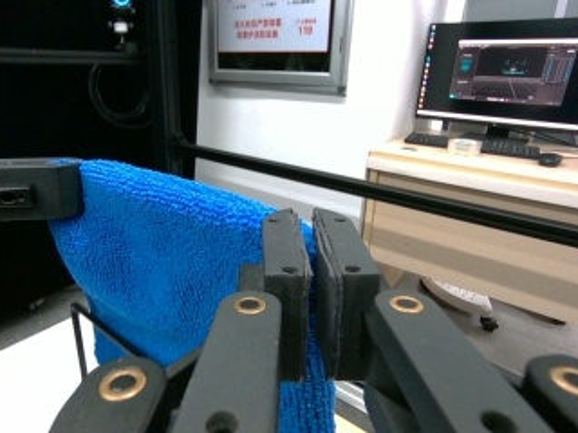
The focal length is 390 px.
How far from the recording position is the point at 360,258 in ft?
0.274

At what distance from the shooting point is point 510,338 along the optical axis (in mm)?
1621

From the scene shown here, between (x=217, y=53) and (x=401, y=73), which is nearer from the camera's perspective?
(x=401, y=73)

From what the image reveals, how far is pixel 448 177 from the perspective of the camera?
1.220 m

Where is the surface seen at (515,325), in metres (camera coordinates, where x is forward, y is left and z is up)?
(1.697, -0.952, -0.461)

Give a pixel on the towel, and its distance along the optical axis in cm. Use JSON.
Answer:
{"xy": [159, 262], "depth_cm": 16.4}

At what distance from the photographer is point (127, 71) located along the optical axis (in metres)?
1.425

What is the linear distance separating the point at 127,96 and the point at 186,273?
4.908ft

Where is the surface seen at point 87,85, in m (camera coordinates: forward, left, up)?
(1.324, 0.701, 0.456)

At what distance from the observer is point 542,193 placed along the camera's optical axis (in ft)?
3.594

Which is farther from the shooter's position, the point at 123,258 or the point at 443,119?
the point at 443,119

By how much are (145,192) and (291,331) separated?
0.104 meters

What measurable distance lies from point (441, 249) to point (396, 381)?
1.384m

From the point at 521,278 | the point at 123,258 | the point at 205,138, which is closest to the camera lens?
the point at 123,258

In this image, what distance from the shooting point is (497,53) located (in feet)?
4.724

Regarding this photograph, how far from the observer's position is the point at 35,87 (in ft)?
3.903

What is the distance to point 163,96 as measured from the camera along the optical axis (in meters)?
1.408

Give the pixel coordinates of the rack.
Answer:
(80, 336)

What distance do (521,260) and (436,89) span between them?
2.457ft
